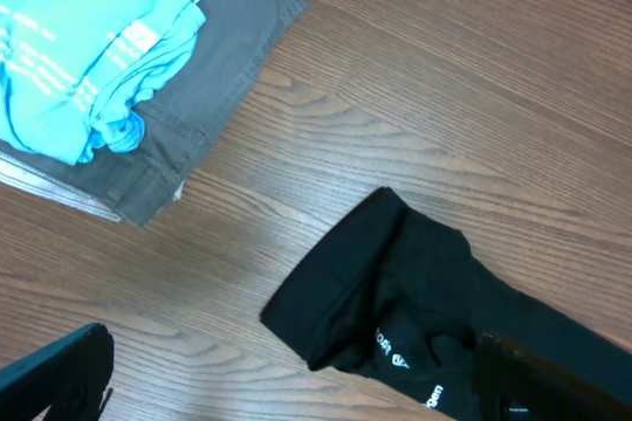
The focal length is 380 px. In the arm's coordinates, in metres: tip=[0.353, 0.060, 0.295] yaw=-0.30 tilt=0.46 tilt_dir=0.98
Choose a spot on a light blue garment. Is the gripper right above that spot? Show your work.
Light blue garment: pixel (45, 68)
Spot straight below the gripper: (252, 237)
Gap right in the image: about -0.157 m
Gap up in the image: about 0.133 m
Image right, in the arm's axes = (cos(yaw), sin(yaw)) = (cos(-0.30), sin(-0.30)) = (0.955, -0.296)
Image up, in the arm's axes = (-sin(yaw), cos(yaw)) = (0.296, 0.955)
Move = gap right * image right + gap up * image up = -0.157 * (0.955, -0.296) + 0.133 * (0.296, 0.955) = (-0.111, 0.173) m
New position = tip + move = (0.353, 0.060) + (-0.111, 0.173) = (0.242, 0.233) m
Length of the move = sqrt((-0.111)^2 + 0.173^2) = 0.206 m
Lined up (within 0.02 m)? 0.206 >= 0.02, so no
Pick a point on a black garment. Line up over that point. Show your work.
Black garment: pixel (391, 284)
Spot straight below the gripper: (252, 237)
Gap right in the image: about 0.147 m
Gap up in the image: about -0.049 m
Image right, in the arm's axes = (cos(yaw), sin(yaw)) = (cos(-0.30), sin(-0.30)) = (0.955, -0.296)
Image up, in the arm's axes = (-sin(yaw), cos(yaw)) = (0.296, 0.955)
Move = gap right * image right + gap up * image up = 0.147 * (0.955, -0.296) + (-0.049) * (0.296, 0.955) = (0.126, -0.090) m
New position = tip + move = (0.353, 0.060) + (0.126, -0.090) = (0.479, -0.030) m
Length of the move = sqrt(0.126^2 + (-0.090)^2) = 0.155 m
Lined up already (within 0.02 m)? 0.155 >= 0.02, so no
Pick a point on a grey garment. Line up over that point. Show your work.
Grey garment: pixel (131, 180)
Spot straight below the gripper: (252, 237)
Gap right in the image: about -0.099 m
Gap up in the image: about 0.053 m
Image right, in the arm's axes = (cos(yaw), sin(yaw)) = (cos(-0.30), sin(-0.30)) = (0.955, -0.296)
Image up, in the arm's axes = (-sin(yaw), cos(yaw)) = (0.296, 0.955)
Move = gap right * image right + gap up * image up = -0.099 * (0.955, -0.296) + 0.053 * (0.296, 0.955) = (-0.079, 0.080) m
New position = tip + move = (0.353, 0.060) + (-0.079, 0.080) = (0.274, 0.140) m
Length of the move = sqrt((-0.079)^2 + 0.080^2) = 0.112 m
Lined up already (within 0.02 m)? 0.112 >= 0.02, so no
